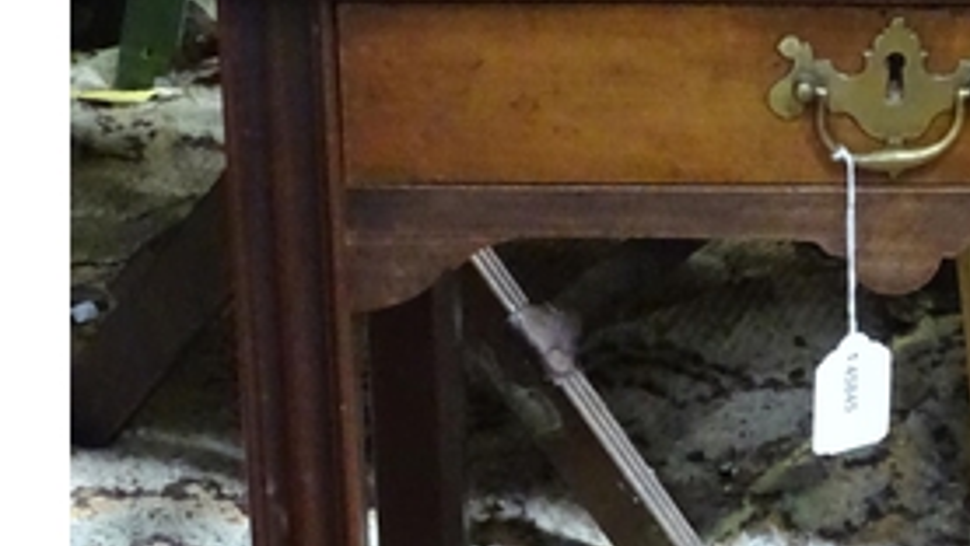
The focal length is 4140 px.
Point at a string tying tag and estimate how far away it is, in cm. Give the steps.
Position in the image: (852, 358)
Endpoints: (842, 148), (852, 449)
Apparent size = √((852 − 842)² + (449 − 148)²) = 301 px
Physical size ≈ 12.0 cm
Distance from the camera = focal length × physical size ÷ apparent size = 4140 × 12.0 ÷ 301 = 165.0 cm
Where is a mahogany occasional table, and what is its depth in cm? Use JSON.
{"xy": [926, 1], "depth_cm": 154.5}
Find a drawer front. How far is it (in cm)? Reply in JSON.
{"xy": [740, 141], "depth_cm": 157.0}
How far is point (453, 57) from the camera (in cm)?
155.8
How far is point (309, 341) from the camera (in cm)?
160.9
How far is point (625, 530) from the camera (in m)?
2.18
